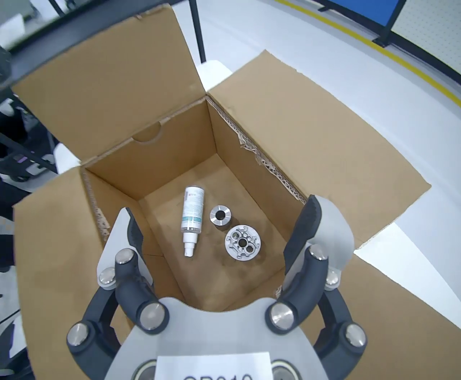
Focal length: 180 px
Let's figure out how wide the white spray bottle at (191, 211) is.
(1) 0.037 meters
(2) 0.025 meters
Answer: (1) 0.037 meters
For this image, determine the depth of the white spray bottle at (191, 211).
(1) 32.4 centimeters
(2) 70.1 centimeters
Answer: (1) 32.4 centimeters
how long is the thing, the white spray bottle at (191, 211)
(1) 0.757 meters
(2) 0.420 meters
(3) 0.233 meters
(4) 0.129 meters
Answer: (4) 0.129 meters
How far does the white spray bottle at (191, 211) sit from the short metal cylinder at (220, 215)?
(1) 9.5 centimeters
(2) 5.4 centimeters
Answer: (2) 5.4 centimeters
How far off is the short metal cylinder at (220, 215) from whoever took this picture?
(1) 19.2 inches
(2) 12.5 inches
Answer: (2) 12.5 inches
